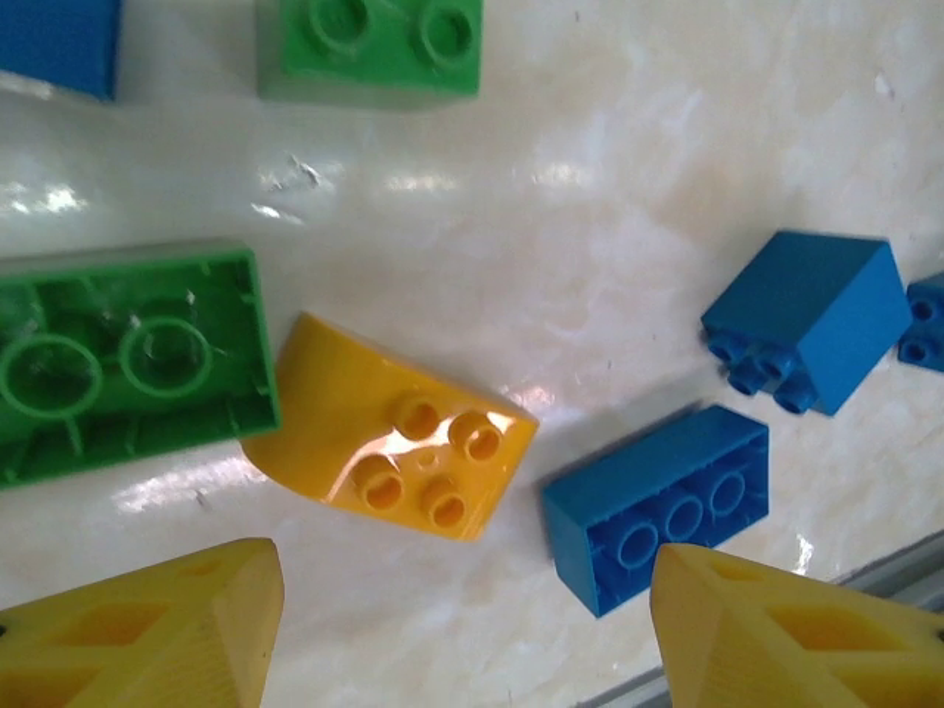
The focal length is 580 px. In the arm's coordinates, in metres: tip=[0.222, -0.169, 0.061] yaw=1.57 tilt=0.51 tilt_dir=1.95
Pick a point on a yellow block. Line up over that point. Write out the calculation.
Yellow block: at (385, 441)
Where the gripper would land: (404, 495)
Gap right in the picture: about -0.003 m
Gap up in the picture: about 0.012 m
Picture right, in the arm's axes = (cos(yaw), sin(yaw)) = (cos(1.57), sin(1.57)) = (0.001, 1.000)
Picture up, in the arm's axes = (-sin(yaw), cos(yaw)) = (-1.000, 0.001)
Move = gap right * picture right + gap up * picture up = -0.003 * (0.001, 1.000) + 0.012 * (-1.000, 0.001) = (-0.012, -0.003) m
Goal = tip + move = (0.222, -0.169) + (-0.012, -0.003) = (0.210, -0.172) m
Distance to move = sqrt((-0.012)^2 + (-0.003)^2) = 0.012 m
Already lined up (within 0.02 m)? 0.012 < 0.02, so yes
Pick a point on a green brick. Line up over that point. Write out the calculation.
Green brick: at (136, 357)
Where the gripper would land: (404, 495)
Gap right in the picture: about -0.044 m
Gap up in the picture: about 0.034 m
Picture right, in the arm's axes = (cos(yaw), sin(yaw)) = (cos(1.57), sin(1.57)) = (0.001, 1.000)
Picture up, in the arm's axes = (-sin(yaw), cos(yaw)) = (-1.000, 0.001)
Move = gap right * picture right + gap up * picture up = -0.044 * (0.001, 1.000) + 0.034 * (-1.000, 0.001) = (-0.034, -0.044) m
Goal = tip + move = (0.222, -0.169) + (-0.034, -0.044) = (0.188, -0.213) m
Distance to move = sqrt((-0.034)^2 + (-0.044)^2) = 0.056 m
Already lined up (within 0.02 m)? 0.056 >= 0.02, so no
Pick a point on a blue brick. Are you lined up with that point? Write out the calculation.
Blue brick: at (686, 483)
Where the gripper would land: (404, 495)
Gap right in the picture: about 0.082 m
Gap up in the picture: about -0.017 m, after correcting for the viewing angle (in raw pixels, the point is above the landing spot)
Picture right, in the arm's axes = (cos(yaw), sin(yaw)) = (cos(1.57), sin(1.57)) = (0.001, 1.000)
Picture up, in the arm's axes = (-sin(yaw), cos(yaw)) = (-1.000, 0.001)
Move = gap right * picture right + gap up * picture up = 0.082 * (0.001, 1.000) + (-0.017) * (-1.000, 0.001) = (0.017, 0.082) m
Goal = tip + move = (0.222, -0.169) + (0.017, 0.082) = (0.239, -0.087) m
Distance to move = sqrt(0.017^2 + 0.082^2) = 0.084 m
Lined up (within 0.02 m)? 0.084 >= 0.02, so no
